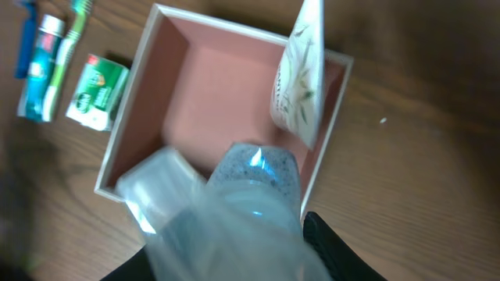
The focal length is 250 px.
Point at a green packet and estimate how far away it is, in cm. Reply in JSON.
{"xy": [94, 102], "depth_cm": 31.3}
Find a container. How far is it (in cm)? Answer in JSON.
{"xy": [195, 104], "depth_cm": 32.7}
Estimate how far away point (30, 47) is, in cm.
35.7
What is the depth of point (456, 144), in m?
0.286
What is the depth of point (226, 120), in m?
0.321
